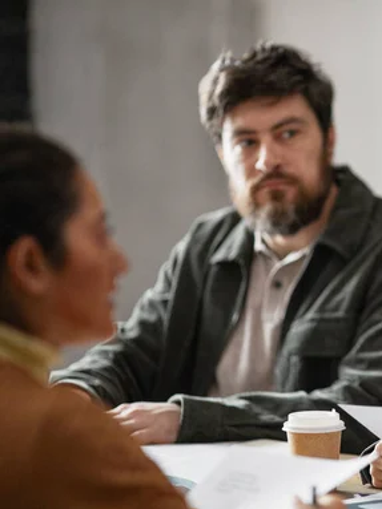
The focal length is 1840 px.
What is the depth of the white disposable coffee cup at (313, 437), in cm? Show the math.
Opposite edges: (282, 428), (344, 427)
Physical size ~ 9.3 cm
Size in the image = sqrt((344 - 282)**2 + (428 - 427)**2) = 62 px
Distance = focal length * physical size / size in the image = 1840 * 9.3 / 62 = 276.0 cm
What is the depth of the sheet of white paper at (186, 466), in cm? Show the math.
Opposite edges: (142, 448), (230, 447)
Physical size ~ 13.8 cm
Size in the image = sqrt((230 - 142)**2 + (448 - 447)**2) = 88 px
Distance = focal length * physical size / size in the image = 1840 * 13.8 / 88 = 288.5 cm
